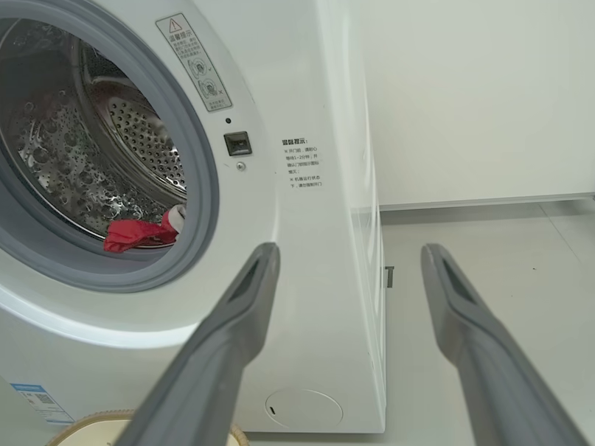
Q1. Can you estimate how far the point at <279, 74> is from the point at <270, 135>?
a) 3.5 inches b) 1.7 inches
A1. b

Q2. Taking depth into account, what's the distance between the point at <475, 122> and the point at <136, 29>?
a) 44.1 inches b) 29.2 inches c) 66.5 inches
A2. b

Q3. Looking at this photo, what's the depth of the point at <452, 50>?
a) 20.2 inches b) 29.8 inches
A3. b

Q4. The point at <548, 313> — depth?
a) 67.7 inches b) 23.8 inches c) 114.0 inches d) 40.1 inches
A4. b

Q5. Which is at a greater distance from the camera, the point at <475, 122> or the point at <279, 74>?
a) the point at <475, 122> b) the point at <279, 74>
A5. a

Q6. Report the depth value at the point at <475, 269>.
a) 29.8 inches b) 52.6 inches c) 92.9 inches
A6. a

